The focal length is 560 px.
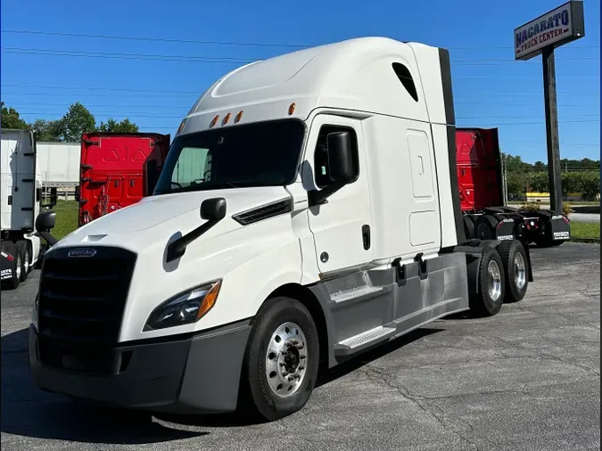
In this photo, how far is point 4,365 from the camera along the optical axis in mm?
6156

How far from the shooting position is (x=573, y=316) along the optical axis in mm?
8250

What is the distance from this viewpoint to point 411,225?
6480 millimetres

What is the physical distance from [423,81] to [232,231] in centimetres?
398

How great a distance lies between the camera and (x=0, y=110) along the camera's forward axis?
400 centimetres

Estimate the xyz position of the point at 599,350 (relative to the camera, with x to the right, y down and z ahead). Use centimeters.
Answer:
(340, 143, 632)

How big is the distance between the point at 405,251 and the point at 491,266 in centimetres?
295

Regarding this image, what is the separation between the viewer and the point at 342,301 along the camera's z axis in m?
5.23

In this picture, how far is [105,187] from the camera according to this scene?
14.8 meters

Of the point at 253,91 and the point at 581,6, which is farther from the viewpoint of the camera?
the point at 581,6

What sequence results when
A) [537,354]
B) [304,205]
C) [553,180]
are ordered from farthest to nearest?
[553,180] > [537,354] > [304,205]

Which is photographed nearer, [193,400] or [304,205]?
[193,400]

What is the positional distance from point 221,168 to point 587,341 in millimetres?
4931

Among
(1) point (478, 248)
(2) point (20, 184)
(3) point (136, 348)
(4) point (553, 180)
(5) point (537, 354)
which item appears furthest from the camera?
(4) point (553, 180)

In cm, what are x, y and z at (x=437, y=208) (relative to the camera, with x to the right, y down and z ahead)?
(176, -22, 716)

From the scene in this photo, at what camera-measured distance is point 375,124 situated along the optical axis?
5941mm

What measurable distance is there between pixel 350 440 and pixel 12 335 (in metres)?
5.92

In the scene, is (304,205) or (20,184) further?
(20,184)

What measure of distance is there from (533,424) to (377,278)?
2.07m

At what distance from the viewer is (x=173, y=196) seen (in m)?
5.34

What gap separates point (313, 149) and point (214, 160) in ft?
3.43

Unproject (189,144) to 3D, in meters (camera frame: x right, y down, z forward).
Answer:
(-1.18, -0.86, 5.89)

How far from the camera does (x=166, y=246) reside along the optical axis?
409cm
